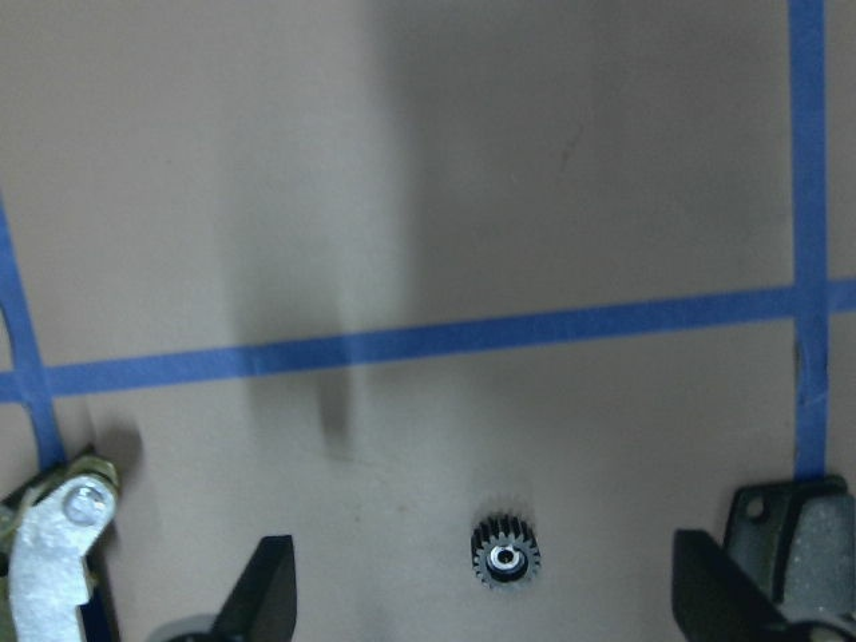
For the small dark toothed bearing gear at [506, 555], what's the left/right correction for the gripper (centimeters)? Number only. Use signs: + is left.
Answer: -1.1
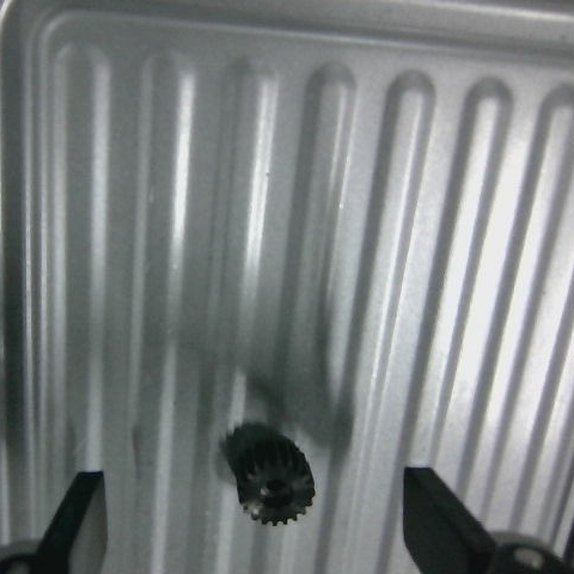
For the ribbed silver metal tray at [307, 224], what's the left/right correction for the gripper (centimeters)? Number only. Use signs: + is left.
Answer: -1.4
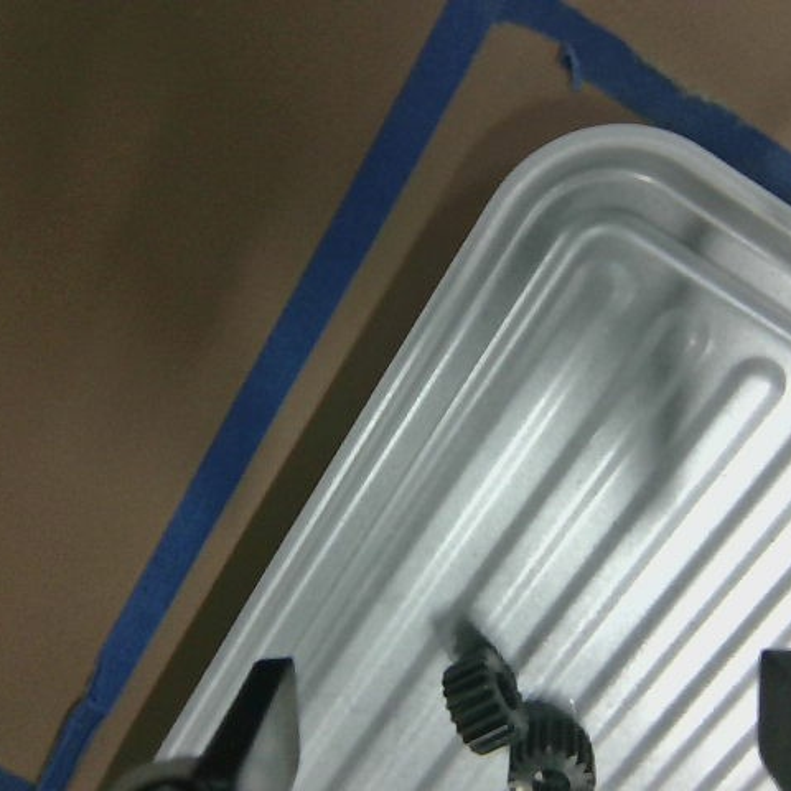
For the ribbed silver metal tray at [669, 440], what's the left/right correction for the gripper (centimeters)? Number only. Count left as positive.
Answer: -3.4
